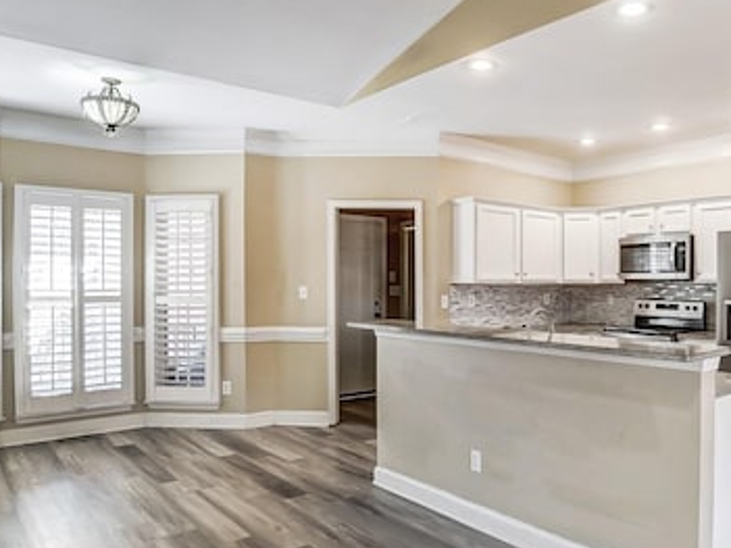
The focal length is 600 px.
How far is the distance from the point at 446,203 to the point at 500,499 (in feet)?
10.5

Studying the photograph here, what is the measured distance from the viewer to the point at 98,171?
19.4ft

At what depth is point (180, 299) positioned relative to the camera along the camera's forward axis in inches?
234

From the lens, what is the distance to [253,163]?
5.95m

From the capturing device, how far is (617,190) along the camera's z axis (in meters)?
6.19

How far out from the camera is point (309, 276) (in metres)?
5.96

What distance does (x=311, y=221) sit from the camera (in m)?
5.97

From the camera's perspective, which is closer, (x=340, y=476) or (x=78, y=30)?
(x=78, y=30)

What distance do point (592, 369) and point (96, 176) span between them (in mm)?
4884

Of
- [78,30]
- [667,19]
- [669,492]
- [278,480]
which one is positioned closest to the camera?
[669,492]

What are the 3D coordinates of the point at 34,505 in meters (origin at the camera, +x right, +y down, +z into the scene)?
(-1.99, 1.44, 4.08)

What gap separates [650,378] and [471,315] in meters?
3.53

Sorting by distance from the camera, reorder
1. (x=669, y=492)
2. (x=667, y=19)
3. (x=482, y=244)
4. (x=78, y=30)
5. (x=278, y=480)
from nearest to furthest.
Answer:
(x=669, y=492) → (x=667, y=19) → (x=78, y=30) → (x=278, y=480) → (x=482, y=244)

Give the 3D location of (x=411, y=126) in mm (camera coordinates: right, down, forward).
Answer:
(442, -1310, 5402)

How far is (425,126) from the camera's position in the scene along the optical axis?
212 inches

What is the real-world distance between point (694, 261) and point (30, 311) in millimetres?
5793

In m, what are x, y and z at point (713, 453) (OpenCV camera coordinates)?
(1.43, 0.74, 2.23)

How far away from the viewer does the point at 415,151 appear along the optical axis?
5729 millimetres

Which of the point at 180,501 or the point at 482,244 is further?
the point at 482,244

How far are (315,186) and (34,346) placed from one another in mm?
2720

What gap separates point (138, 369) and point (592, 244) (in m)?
4.63

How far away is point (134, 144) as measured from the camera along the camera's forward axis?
239 inches

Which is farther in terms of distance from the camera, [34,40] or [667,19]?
[34,40]
